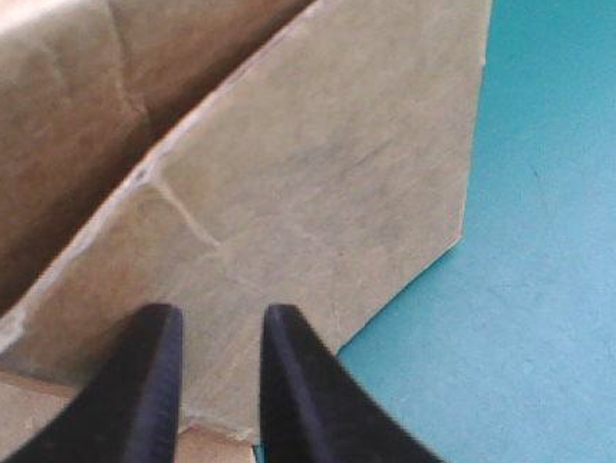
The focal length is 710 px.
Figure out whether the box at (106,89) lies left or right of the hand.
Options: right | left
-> left
